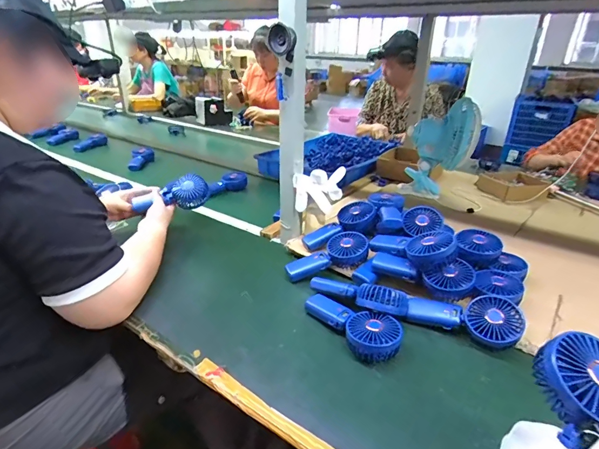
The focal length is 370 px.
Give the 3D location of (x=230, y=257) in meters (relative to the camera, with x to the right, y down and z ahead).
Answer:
(-0.160, 0.077, 0.868)

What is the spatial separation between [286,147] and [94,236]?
0.420m

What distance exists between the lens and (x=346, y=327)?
0.616m

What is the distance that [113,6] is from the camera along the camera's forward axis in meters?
0.979

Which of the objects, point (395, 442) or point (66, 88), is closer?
point (395, 442)

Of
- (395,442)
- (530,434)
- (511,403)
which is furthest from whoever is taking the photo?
(511,403)

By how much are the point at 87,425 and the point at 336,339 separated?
1.603 ft

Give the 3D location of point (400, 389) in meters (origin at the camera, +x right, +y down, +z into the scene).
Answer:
(0.150, 0.245, 0.555)

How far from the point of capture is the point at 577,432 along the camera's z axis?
31.9 centimetres

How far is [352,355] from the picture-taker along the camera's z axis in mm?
606

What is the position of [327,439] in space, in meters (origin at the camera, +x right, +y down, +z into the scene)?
(0.036, 0.275, 0.478)

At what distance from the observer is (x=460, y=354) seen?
61.4cm

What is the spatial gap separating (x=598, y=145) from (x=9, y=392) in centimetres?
203.0

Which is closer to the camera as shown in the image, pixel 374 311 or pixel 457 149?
pixel 374 311

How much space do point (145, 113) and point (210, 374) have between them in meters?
2.458

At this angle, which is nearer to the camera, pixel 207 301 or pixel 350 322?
pixel 350 322

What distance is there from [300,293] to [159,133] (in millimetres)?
1886

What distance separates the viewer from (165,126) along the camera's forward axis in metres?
2.240

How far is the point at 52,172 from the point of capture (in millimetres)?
574

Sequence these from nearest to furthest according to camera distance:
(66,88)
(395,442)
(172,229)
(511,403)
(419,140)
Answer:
(395,442) → (511,403) → (66,88) → (172,229) → (419,140)

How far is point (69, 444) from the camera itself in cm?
66.6

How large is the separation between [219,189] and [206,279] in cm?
54.1

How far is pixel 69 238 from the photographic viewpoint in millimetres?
602
